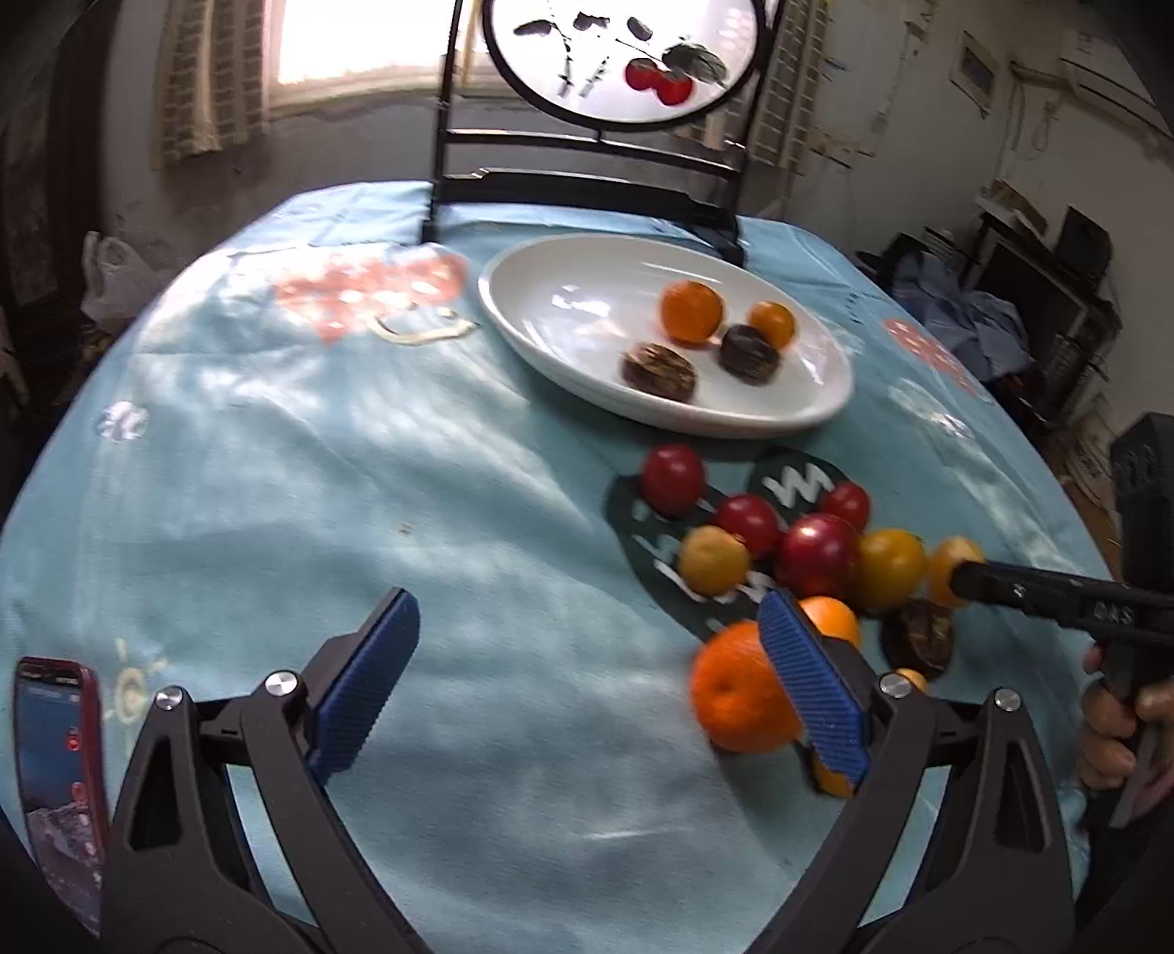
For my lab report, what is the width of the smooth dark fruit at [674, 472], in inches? Approx. 1.1in.
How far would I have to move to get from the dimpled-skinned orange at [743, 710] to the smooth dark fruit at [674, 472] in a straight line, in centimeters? Approx. 10.3cm.
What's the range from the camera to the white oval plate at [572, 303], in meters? Approx. 0.312m.
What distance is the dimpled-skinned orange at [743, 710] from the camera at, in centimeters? Approx. 11.5cm.
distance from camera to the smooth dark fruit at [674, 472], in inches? Approx. 7.4in.
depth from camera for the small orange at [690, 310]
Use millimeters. Approx. 279mm.
